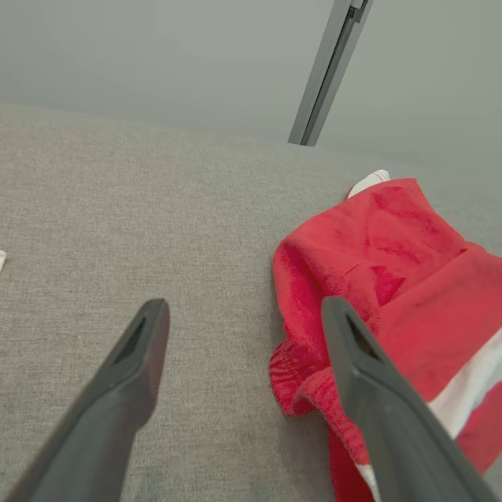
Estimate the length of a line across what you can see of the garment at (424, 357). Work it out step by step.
True size ≈ 17.5 cm
Opposite edges: (320, 214), (495, 456)
Size in pixels = √((495 - 320)² + (456 - 214)²) = 299 px
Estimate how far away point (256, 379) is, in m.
0.21
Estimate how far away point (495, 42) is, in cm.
70.8
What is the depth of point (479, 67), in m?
0.74
